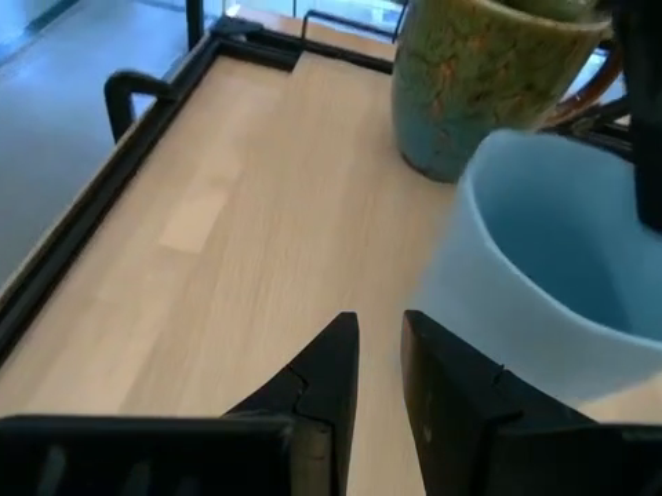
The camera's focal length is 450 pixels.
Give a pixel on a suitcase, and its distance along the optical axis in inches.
I can't tell, because I don't see any suitcase.
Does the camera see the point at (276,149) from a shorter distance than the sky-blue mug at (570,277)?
No
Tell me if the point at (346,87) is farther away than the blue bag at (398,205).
I can't spot any blue bag.
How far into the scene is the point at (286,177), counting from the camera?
10.7 inches
